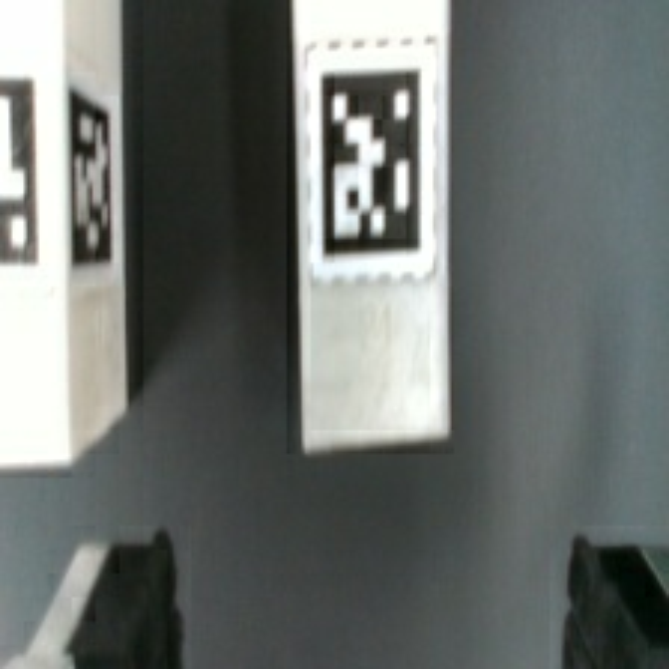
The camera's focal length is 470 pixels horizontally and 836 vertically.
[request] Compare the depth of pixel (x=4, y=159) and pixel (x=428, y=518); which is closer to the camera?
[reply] pixel (x=4, y=159)
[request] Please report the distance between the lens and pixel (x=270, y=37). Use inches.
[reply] ~4.7 inches
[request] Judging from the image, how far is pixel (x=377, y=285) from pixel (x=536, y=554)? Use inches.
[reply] ~2.9 inches
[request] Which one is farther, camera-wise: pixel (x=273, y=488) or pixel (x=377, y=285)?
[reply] pixel (x=273, y=488)
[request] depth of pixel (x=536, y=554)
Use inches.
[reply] ~5.3 inches
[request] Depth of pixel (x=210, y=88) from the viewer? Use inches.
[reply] ~4.7 inches
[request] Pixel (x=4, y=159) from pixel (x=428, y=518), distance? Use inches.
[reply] ~4.3 inches
